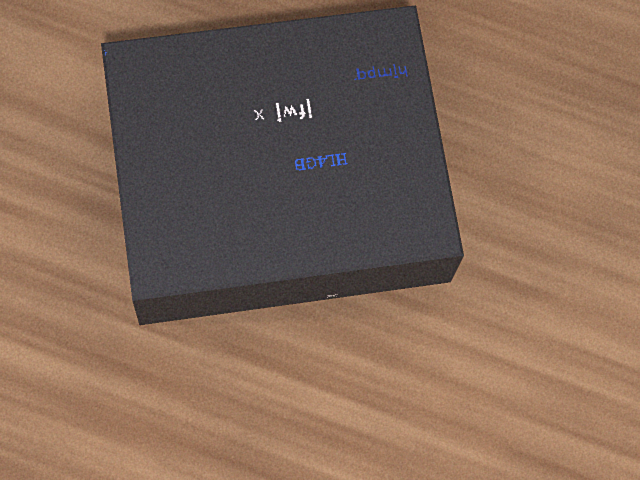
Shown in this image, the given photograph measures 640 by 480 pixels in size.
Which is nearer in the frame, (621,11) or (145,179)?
(145,179)

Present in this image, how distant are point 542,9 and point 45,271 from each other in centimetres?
16.3

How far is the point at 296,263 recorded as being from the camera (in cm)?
37.4

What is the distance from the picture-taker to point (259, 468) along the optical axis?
1.264 feet

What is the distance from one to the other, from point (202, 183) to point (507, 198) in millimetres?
89

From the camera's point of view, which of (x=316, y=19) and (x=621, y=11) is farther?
(x=621, y=11)

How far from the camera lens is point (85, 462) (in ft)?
1.26

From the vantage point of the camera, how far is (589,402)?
1.295 ft

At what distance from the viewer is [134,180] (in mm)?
378

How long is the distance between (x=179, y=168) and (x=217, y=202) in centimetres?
1.4

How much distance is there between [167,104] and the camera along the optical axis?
1.264 ft

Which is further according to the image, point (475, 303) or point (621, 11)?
point (621, 11)

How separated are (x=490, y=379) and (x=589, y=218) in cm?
5.5

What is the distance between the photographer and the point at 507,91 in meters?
0.42

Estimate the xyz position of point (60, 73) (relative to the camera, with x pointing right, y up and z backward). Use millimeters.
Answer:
(-74, 47, -416)

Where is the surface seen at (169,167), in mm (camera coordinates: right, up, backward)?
(-39, 19, -380)

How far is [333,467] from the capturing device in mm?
386
